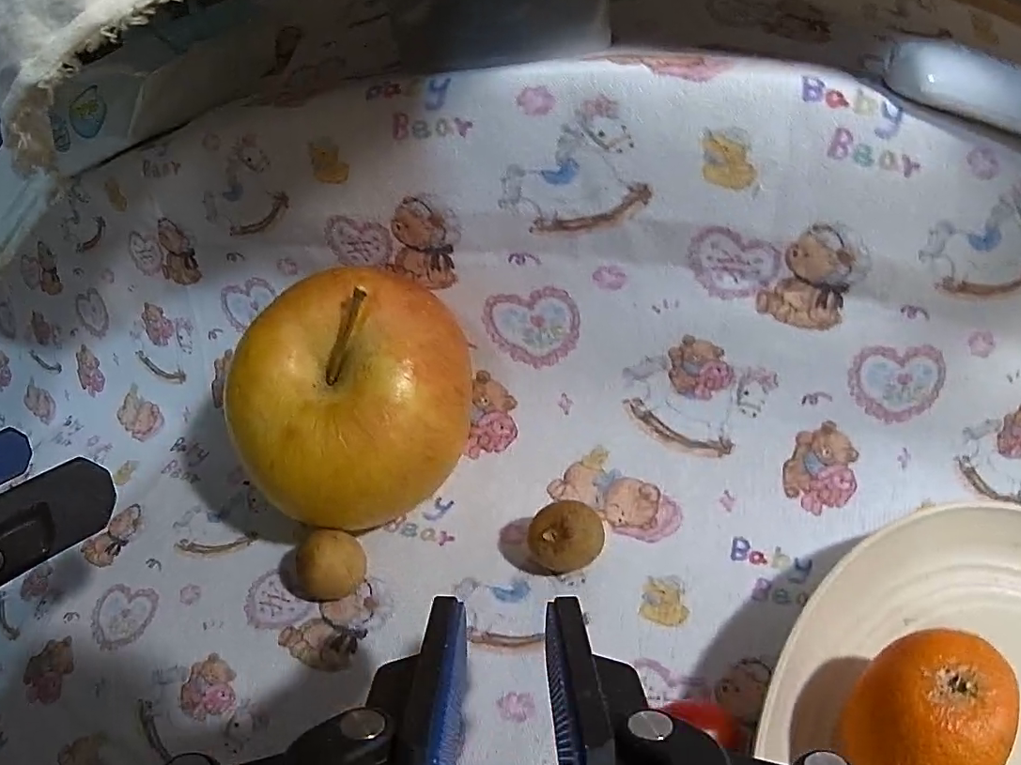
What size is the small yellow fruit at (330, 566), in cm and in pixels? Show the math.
True size ≈ 2.3 cm
Edges: (330, 529), (330, 601)
Size in pixels = 601 − 529 = 72 px
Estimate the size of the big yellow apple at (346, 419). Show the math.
True size ≈ 8.3 cm
Edges: (344, 529), (350, 267)
Size in pixels = √((350 − 344)² + (529 − 267)²) = 262 px
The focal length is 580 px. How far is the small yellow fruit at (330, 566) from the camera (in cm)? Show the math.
Depth = focal length × true size / size in pixels = 580 × 2.3 / 72 = 18.5 cm
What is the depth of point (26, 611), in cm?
19.0
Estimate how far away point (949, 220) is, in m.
0.118
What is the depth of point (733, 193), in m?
0.142
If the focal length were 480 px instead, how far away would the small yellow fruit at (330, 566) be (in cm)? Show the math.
Depth = focal length × true size / size in pixels = 480 × 2.3 / 72 = 15.3 cm
